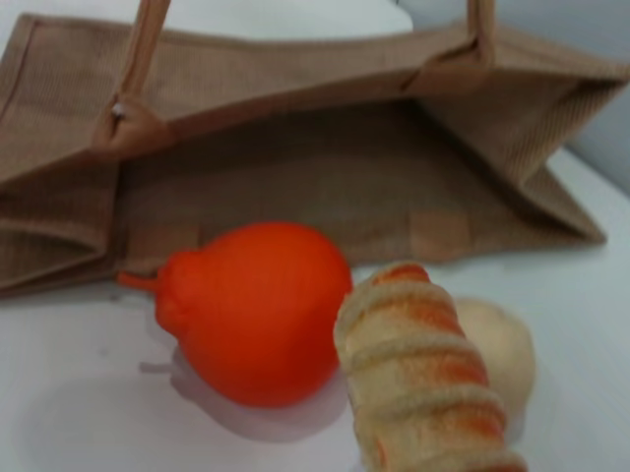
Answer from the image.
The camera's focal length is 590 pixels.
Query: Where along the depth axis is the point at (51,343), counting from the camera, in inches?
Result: Roughly 11.2 inches from the viewpoint.
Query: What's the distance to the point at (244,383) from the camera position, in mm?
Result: I'd say 246 millimetres.
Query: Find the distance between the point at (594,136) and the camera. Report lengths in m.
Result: Roughly 0.435 metres from the viewpoint.
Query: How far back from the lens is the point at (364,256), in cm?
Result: That's 34.3 centimetres.
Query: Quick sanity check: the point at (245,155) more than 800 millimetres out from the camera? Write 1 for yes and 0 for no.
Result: 0
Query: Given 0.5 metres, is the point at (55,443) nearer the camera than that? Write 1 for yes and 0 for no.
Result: 1
